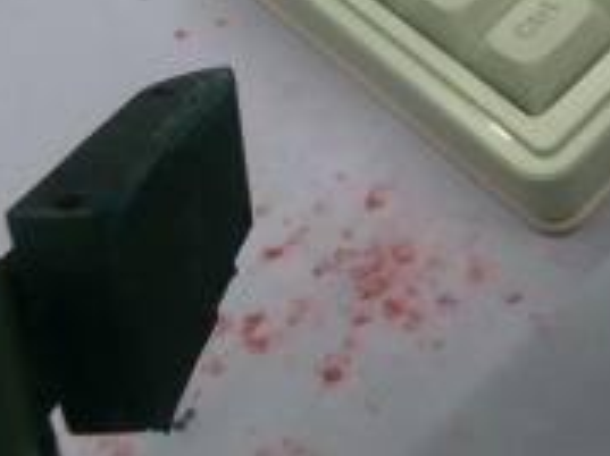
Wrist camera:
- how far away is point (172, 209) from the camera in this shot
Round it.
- Estimated at 4 in.
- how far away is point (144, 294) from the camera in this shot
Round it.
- Estimated at 3 in.
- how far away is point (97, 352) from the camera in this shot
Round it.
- Estimated at 3 in.
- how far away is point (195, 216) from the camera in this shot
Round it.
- Estimated at 4 in.
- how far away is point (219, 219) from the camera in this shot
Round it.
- Estimated at 4 in.
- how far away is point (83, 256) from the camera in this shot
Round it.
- Estimated at 3 in.
